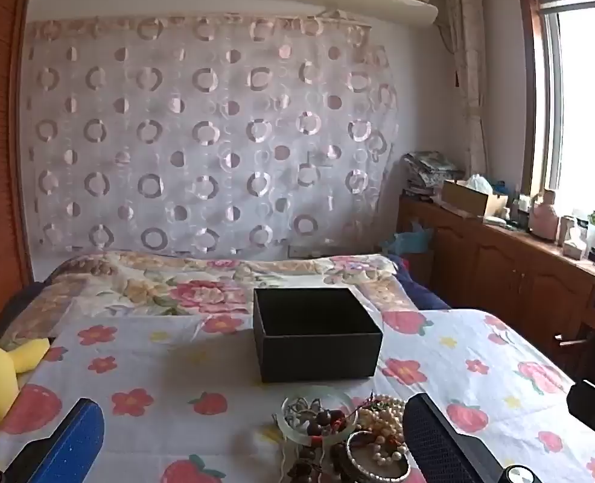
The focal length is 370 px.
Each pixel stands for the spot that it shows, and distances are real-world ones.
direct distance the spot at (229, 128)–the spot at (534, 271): 175.6 cm
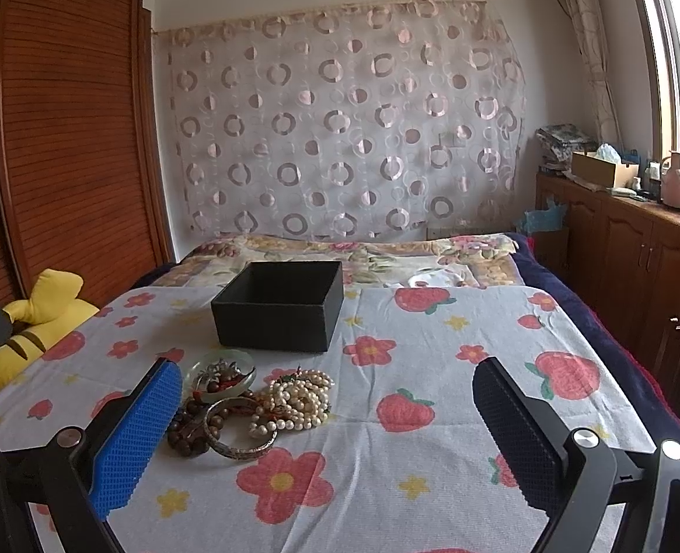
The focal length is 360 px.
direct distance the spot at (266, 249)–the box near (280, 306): 116.1 cm
